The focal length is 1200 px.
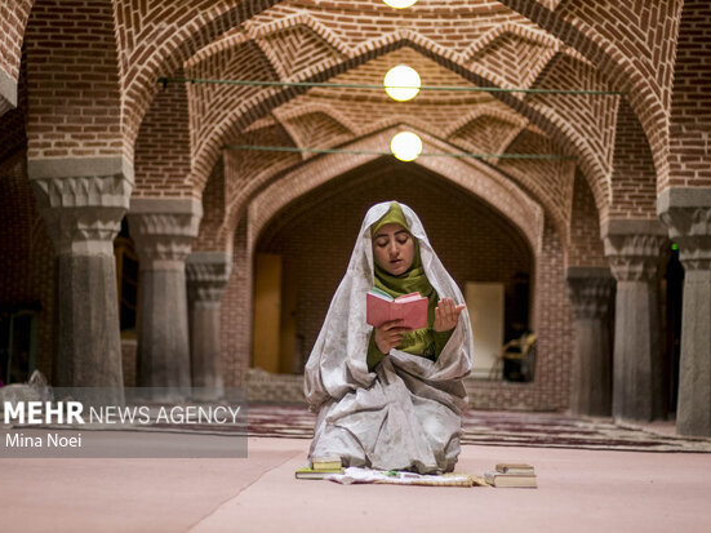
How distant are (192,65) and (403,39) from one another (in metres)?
2.93

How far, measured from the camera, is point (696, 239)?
11.3 m

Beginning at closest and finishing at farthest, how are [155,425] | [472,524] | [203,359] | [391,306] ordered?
1. [472,524]
2. [391,306]
3. [155,425]
4. [203,359]

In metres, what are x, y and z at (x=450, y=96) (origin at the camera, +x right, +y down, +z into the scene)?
(1.48, -2.63, 18.51)

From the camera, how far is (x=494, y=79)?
15195 millimetres

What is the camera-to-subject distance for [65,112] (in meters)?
11.4

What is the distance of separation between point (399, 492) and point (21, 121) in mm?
12463

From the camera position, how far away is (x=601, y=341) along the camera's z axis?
59.9ft

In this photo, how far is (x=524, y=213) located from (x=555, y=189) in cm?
234

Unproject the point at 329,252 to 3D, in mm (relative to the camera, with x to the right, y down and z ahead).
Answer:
(-541, -298, 25144)

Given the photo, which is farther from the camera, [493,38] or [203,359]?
[203,359]

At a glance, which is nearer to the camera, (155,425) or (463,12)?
(155,425)

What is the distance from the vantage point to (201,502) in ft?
14.5

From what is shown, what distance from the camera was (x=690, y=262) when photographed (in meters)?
11.4

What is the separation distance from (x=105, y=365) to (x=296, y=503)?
723 cm

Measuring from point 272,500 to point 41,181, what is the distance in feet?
25.0

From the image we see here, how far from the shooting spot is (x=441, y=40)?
15370 millimetres

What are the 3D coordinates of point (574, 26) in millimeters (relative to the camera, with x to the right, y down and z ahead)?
(2106, -2304, 11490)

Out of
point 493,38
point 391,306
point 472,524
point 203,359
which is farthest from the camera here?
point 203,359

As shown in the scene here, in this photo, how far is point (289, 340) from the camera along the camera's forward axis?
24.6 m

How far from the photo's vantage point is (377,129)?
19061 mm

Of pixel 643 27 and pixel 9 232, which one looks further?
pixel 9 232

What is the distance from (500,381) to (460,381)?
16.6m
